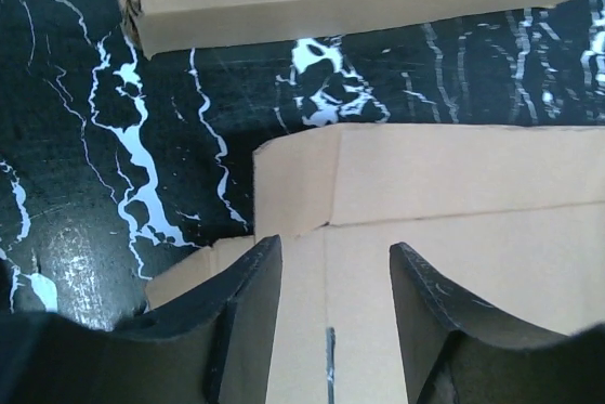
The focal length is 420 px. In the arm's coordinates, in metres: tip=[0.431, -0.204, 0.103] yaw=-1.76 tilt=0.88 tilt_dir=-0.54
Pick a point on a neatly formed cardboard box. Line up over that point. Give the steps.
Neatly formed cardboard box: at (560, 224)
Spot straight below the gripper: (289, 228)
Offset right in the image ≈ 0.209 m
Offset up in the image ≈ -0.008 m
Image right, in the arm's axes = (cos(yaw), sin(yaw)) = (cos(-1.76), sin(-1.76)) = (-0.188, -0.982)
Image up, in the arm's axes = (-sin(yaw), cos(yaw)) = (0.982, -0.188)
Move = offset right · image right + offset up · image up = 0.209 · (-0.188, -0.982) + (-0.008) · (0.982, -0.188) = (-0.047, -0.204) m
Target = tip + move = (0.431, -0.204) + (-0.047, -0.204) = (0.384, -0.408) m
Distance to move = √((-0.047)² + (-0.204)²) = 0.209 m
Lined up already (within 0.02 m)? 0.209 ≥ 0.02, so no
